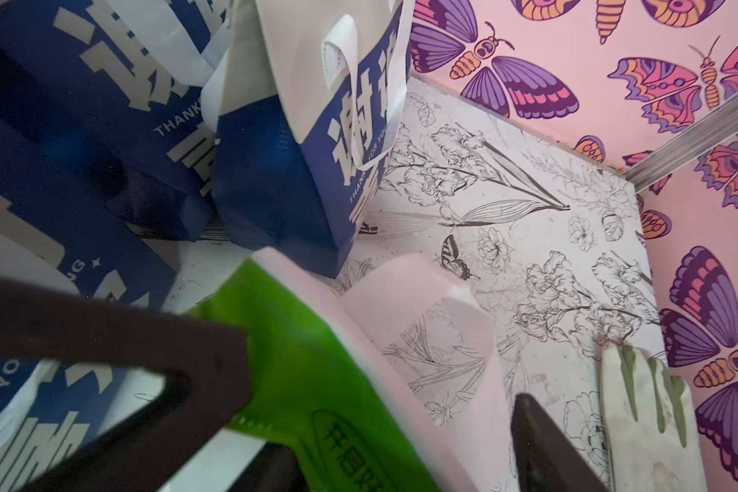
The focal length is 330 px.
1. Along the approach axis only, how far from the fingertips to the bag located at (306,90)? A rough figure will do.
0.13 meters
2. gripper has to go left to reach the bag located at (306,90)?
yes
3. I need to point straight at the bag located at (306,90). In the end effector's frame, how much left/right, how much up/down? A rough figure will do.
left 0.06 meters and up 0.07 meters
